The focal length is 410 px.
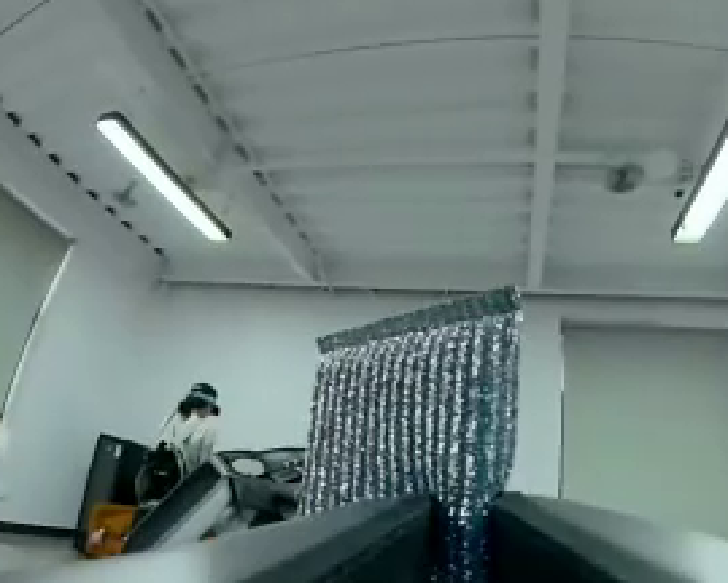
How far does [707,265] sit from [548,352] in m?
1.455

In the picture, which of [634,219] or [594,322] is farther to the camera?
[594,322]

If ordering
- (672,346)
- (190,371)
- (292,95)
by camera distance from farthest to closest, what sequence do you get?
(190,371) → (672,346) → (292,95)

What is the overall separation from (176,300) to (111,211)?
104.0cm

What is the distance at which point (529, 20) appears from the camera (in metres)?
1.363

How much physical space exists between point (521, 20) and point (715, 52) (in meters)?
0.856

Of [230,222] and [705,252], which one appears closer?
[705,252]

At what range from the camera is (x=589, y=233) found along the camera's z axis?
96.04 inches

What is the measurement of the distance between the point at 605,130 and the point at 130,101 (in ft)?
8.754

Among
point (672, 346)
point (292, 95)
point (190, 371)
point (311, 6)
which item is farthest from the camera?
point (190, 371)

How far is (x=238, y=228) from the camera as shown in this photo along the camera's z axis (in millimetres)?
3350

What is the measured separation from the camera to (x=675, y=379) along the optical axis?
8.014 feet

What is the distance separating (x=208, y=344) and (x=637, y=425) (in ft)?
11.977

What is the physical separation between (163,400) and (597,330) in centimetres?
378.3

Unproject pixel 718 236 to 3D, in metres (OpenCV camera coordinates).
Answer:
(2.386, -0.402, 2.091)

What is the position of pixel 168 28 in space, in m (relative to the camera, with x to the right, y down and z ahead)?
(-0.993, -1.235, 1.770)

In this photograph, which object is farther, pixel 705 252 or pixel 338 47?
pixel 705 252

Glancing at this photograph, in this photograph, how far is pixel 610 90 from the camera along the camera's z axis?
150.5 centimetres

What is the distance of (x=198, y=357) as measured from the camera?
3.726 meters

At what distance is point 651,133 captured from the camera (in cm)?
162.0

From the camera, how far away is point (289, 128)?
7.396ft

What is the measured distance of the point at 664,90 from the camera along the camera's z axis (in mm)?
1400

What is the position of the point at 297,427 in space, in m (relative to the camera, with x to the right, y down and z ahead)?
(-0.541, 1.059, 3.180)
